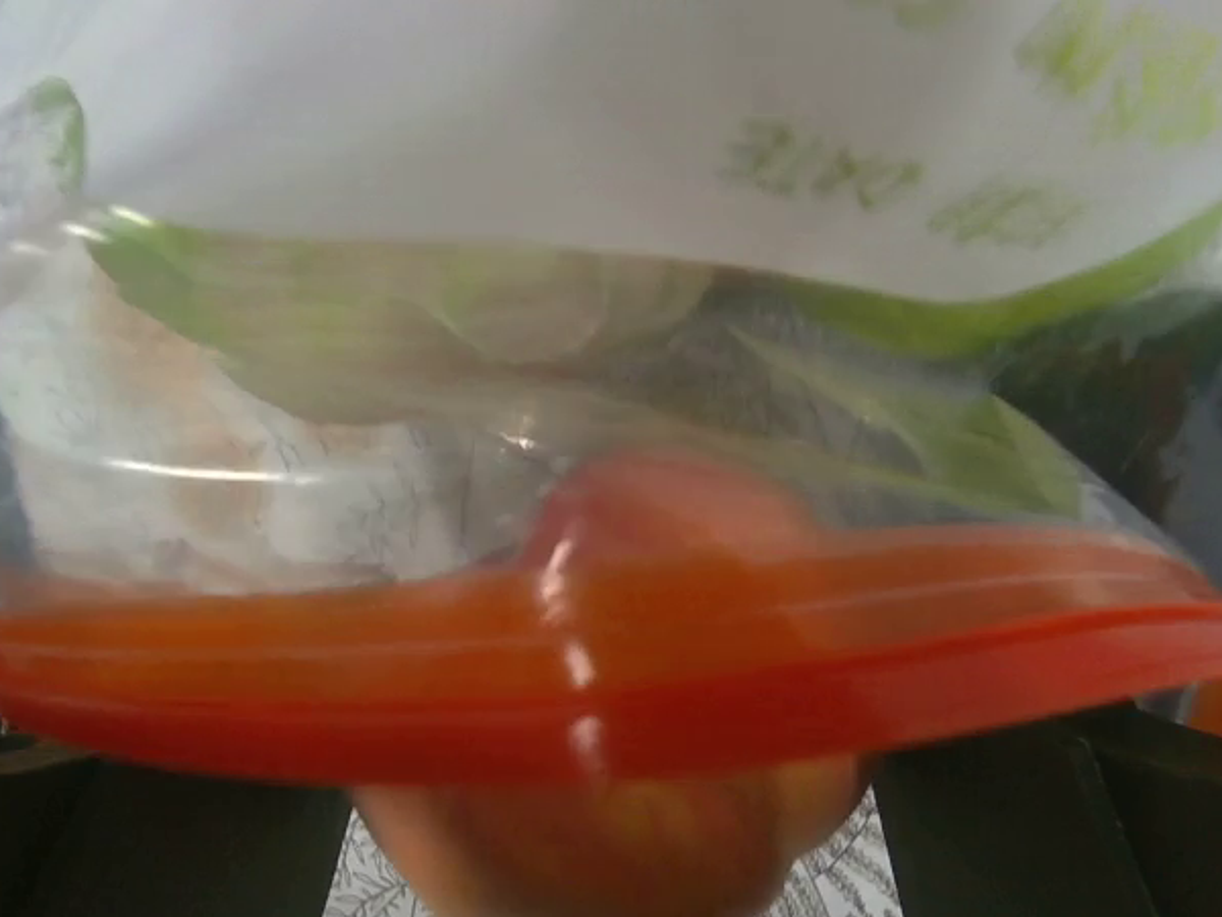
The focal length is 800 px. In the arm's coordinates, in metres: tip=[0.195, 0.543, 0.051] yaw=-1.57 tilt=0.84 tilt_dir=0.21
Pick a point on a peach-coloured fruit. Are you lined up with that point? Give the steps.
Peach-coloured fruit: at (622, 858)
Where the gripper would land if it went straight down: (642, 579)
Error right in the picture ≈ 0.014 m (measured in the arm's xy plane; from this camera angle, the point appears left of the landing spot)
Error up in the picture ≈ -0.022 m
Picture right, in the arm's axes = (cos(yaw), sin(yaw)) = (cos(-1.57), sin(-1.57)) = (0.001, -1.000)
Picture up, in the arm's axes = (-sin(yaw), cos(yaw)) = (1.000, 0.001)
Move = error right × picture right + error up × picture up = 0.014 × (0.001, -1.000) + (-0.022) × (1.000, 0.001) = (-0.022, -0.014) m
Goal = tip + move = (0.195, 0.543) + (-0.022, -0.014) = (0.173, 0.529) m
Distance to move = √((-0.022)² + (-0.014)²) = 0.026 m
Lined up (within 0.02 m)? 0.026 ≥ 0.02, so no
